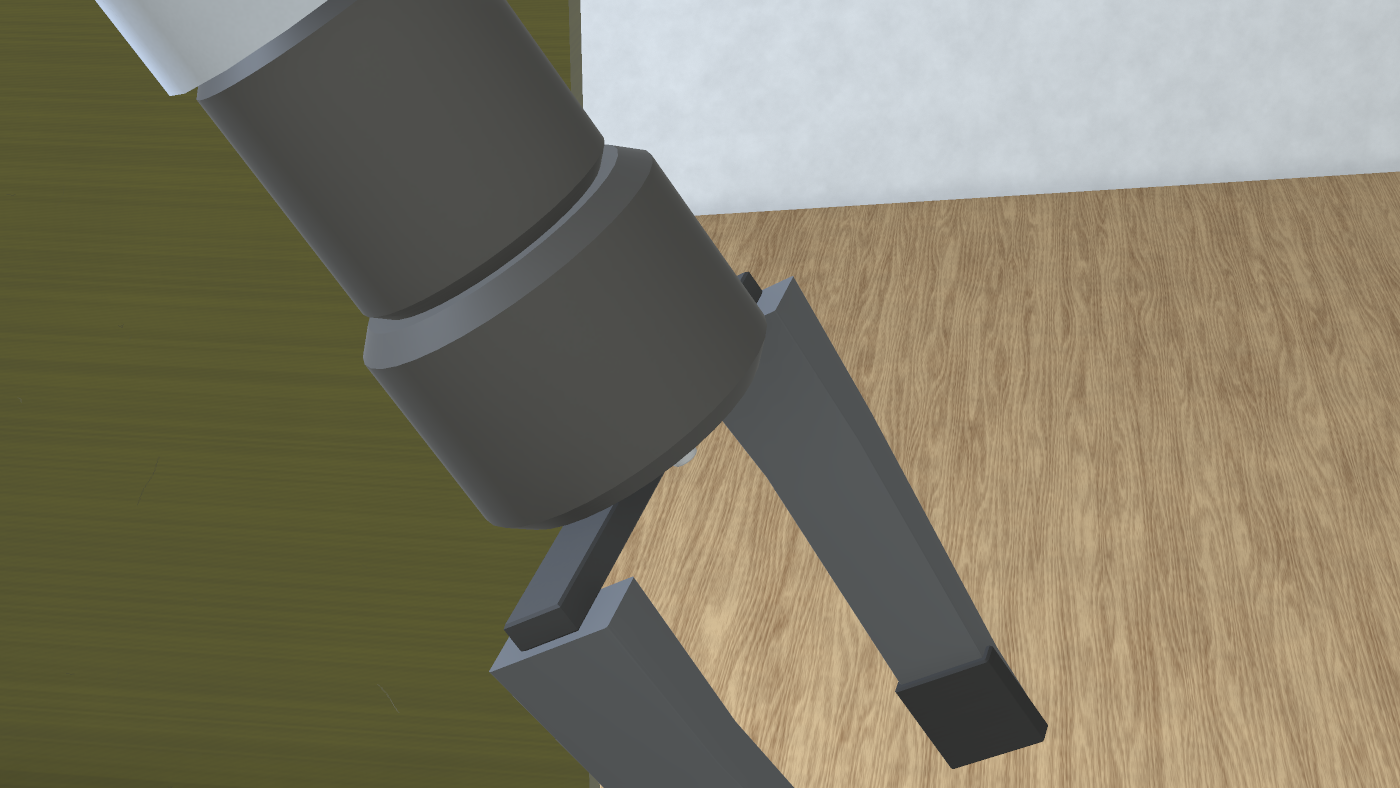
Input: I'm trying to tell which is farther from the camera, the spot at pixel (x=663, y=230) or the spot at pixel (x=718, y=435).
Output: spot at pixel (x=718, y=435)
Input: As seen in the photo, which lies farther from the camera: the spot at pixel (x=111, y=693) or the spot at pixel (x=402, y=183)?
Output: spot at pixel (x=111, y=693)
Input: Estimate the extra distance from the camera to the spot at pixel (x=753, y=673) compared with the spot at pixel (x=583, y=671). Give it in cm.
Output: 197.2
Input: What is the depth value of the spot at pixel (x=841, y=610) (cm)?
Output: 247.9
Input: What's the spatial distance between the spot at pixel (x=841, y=610) and the spot at pixel (x=111, y=693) (cm)?
Output: 167.0
